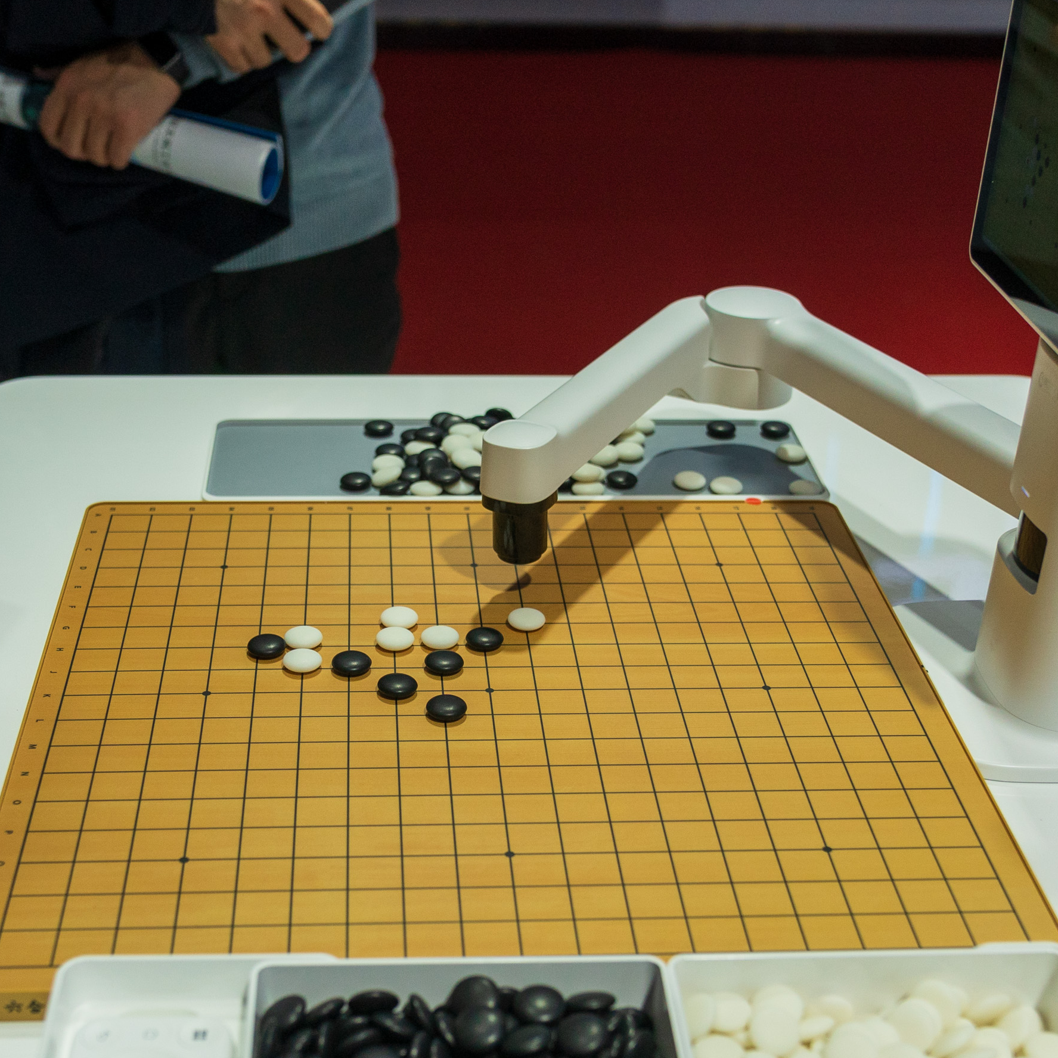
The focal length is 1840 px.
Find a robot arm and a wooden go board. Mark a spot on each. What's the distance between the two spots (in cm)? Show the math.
Robot arm: pixel (732, 377), depth ≈ 97.2 cm
Wooden go board: pixel (514, 809), depth ≈ 76.2 cm
Difference in the image plane ≈ 25.2 cm
Depth difference = 97.2 - 76.2 = 21.0 cm
Straight-line distance = sqrt(difference in the image plane^2 + depth difference^2) = sqrt(25.2^2 + 21.0^2) = 32.8 cm
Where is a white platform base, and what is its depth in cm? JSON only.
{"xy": [1035, 742], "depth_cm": 81.4}
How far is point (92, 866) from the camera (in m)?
0.728
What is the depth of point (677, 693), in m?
0.839
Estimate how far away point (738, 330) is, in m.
0.951
